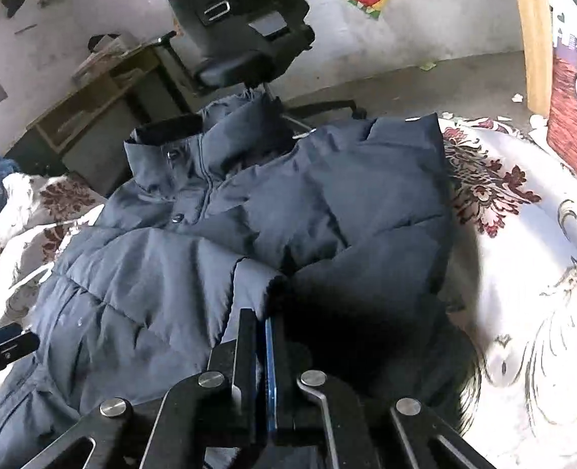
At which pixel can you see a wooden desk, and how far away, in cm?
(90, 110), 109.6 cm

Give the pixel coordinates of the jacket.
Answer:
[252, 287]

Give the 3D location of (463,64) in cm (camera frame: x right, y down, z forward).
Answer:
(104.7, -98.1, 141.1)

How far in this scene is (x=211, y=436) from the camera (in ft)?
0.204

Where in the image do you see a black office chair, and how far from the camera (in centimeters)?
(236, 18), 79.6 centimeters

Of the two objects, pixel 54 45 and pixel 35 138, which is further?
pixel 54 45

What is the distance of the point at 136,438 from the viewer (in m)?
0.057

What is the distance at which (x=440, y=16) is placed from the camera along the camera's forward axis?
1332 mm

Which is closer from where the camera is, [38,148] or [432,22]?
[38,148]

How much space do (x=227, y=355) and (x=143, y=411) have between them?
0.034m

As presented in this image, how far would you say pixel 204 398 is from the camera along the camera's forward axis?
6.7 centimetres

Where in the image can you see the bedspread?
[555, 302]

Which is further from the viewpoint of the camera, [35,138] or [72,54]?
[72,54]

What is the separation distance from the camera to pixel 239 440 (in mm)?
63

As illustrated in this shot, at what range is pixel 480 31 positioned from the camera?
134.3 centimetres

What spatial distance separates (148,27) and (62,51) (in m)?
0.568

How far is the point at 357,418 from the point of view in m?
0.062

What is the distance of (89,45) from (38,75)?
41.5 centimetres

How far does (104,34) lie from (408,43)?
1769 millimetres

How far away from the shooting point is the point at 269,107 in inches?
14.22

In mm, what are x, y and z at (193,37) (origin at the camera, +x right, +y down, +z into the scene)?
(-258, -571, 738)
